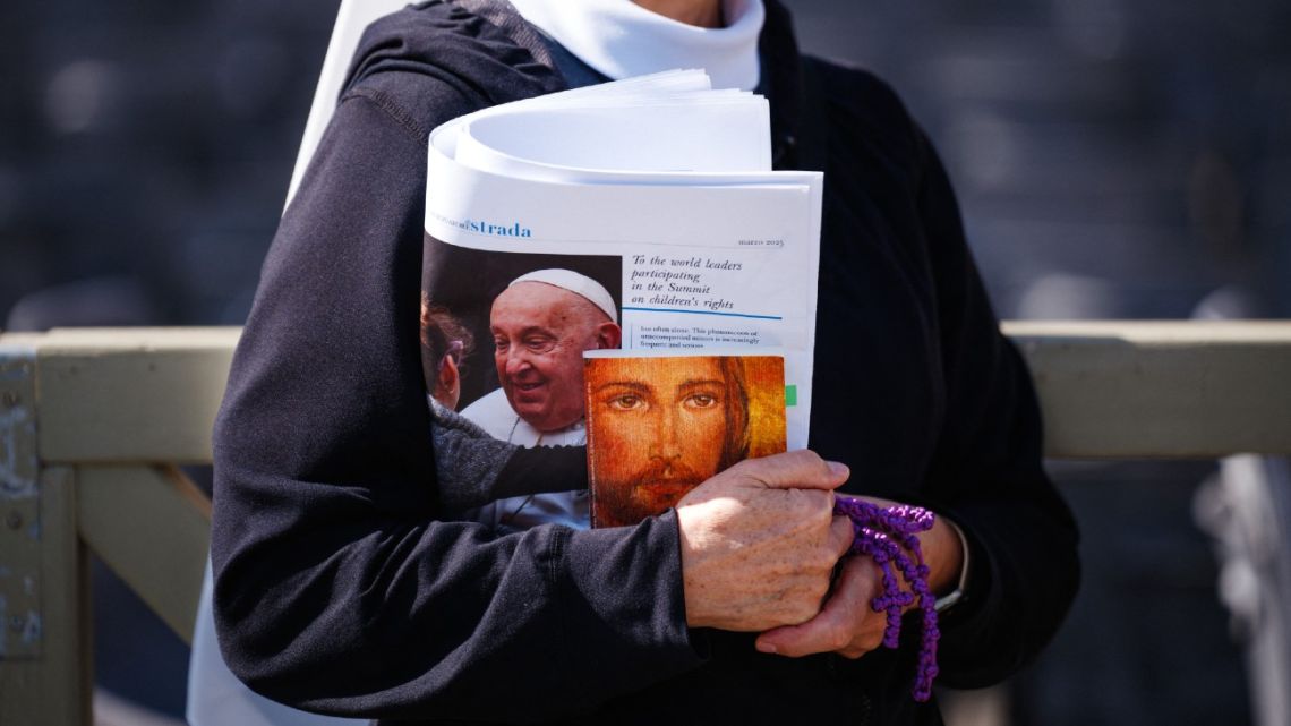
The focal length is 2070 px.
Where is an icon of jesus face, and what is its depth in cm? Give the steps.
Location: (660, 430)
Opposite edges: (592, 518), (729, 358)
Size in the image = √((729 − 592)² + (518 − 358)²) = 211 px
True size ≈ 12.0 cm
Depth = focal length × true size / size in the image = 2070 × 12.0 / 211 = 117.7 cm
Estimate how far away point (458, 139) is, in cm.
116.3
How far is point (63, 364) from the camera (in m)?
1.426
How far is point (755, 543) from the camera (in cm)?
116.9
